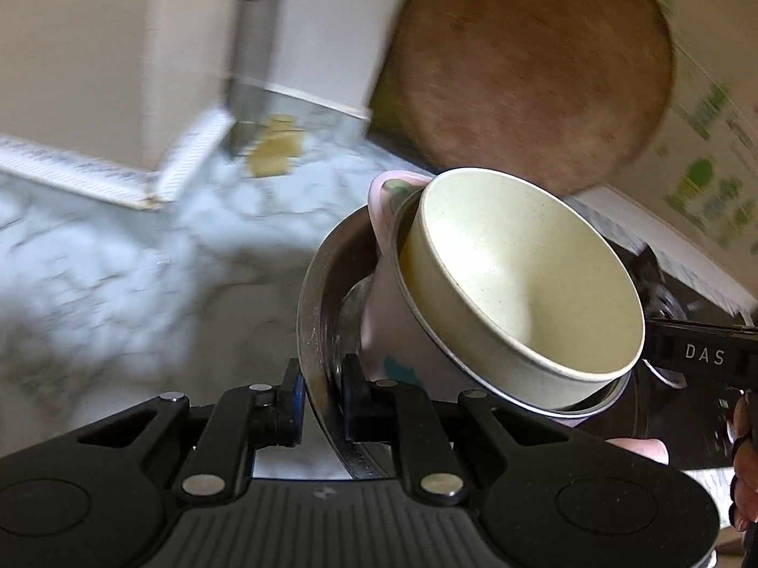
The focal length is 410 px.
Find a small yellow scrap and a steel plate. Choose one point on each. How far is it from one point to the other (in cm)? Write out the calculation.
Small yellow scrap: pixel (274, 152), depth ≈ 43.7 cm
Steel plate: pixel (315, 298), depth ≈ 14.8 cm
Offset across the image ≈ 14.9 cm
Depth offset = 43.7 - 14.8 = 28.9 cm
Distance = sqrt(offset across the image^2 + depth offset^2) = sqrt(14.9^2 + 28.9^2) = 32.5 cm
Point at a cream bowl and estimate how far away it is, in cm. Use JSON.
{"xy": [529, 276], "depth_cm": 17.6}
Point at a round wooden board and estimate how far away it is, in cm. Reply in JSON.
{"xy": [534, 70], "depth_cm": 37.5}
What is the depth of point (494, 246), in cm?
17.6
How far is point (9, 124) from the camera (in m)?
0.262
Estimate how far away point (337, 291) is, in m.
0.157
